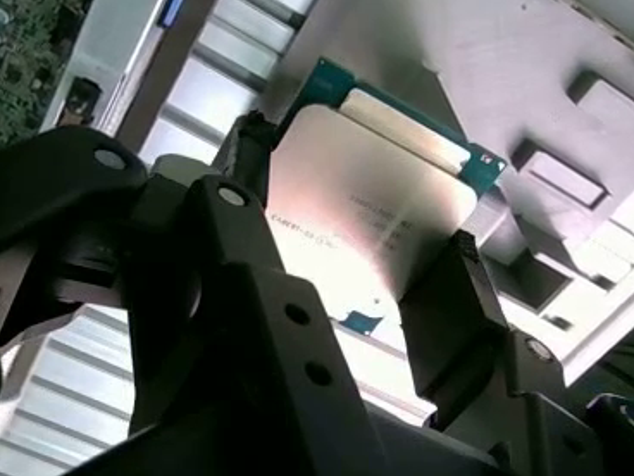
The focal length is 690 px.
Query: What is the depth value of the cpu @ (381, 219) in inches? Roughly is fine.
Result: 6 inches.
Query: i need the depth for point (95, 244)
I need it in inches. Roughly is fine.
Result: 4 inches.
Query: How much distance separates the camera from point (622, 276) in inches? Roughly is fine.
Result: 18 inches.
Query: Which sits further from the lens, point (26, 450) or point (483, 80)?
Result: Point (26, 450).
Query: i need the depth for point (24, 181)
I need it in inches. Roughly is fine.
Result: 4 inches.
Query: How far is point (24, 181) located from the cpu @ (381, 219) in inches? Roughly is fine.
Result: 3 inches.
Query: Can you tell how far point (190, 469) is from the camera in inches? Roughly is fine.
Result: 3 inches.
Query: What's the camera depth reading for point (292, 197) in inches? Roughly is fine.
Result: 6 inches.
